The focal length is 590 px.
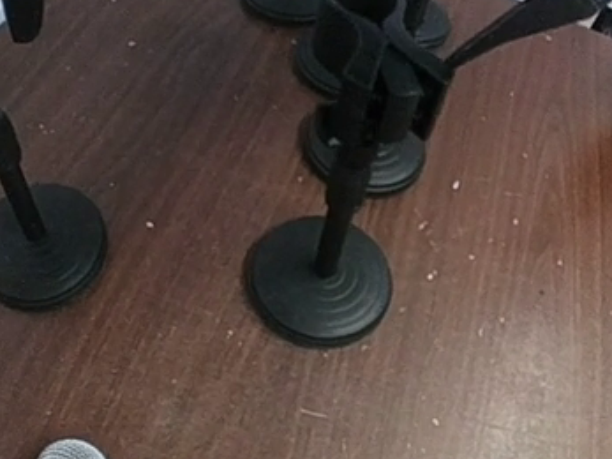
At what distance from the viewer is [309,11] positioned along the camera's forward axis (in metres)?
0.62

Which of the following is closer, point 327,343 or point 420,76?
point 420,76

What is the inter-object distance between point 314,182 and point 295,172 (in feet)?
0.06

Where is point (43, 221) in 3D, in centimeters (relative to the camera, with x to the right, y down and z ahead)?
(-20.7, -0.4, 43.9)

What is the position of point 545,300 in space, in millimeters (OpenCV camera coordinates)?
(202, 63, 473)

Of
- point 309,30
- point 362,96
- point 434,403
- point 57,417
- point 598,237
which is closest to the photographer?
point 362,96

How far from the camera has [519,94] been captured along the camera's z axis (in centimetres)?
61.6

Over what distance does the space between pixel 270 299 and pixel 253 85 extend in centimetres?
23.8

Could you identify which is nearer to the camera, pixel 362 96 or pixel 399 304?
pixel 362 96

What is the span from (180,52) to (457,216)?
0.32 meters

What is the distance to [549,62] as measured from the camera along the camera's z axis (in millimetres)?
660

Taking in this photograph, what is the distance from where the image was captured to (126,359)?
40.8 centimetres

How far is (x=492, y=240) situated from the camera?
502 mm

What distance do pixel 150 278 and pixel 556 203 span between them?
14.76 inches

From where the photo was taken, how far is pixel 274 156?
0.53 m

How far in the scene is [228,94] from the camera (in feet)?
1.83

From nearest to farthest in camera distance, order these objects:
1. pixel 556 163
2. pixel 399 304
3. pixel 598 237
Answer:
pixel 399 304, pixel 598 237, pixel 556 163

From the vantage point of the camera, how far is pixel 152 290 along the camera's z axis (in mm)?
440

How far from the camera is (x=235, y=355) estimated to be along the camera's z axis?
0.42 m

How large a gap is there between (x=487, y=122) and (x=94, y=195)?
387 mm

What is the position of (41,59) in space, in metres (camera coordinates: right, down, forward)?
(-0.278, -0.171, 0.560)

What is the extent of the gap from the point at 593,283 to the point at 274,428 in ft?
1.01

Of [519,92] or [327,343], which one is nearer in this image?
[327,343]
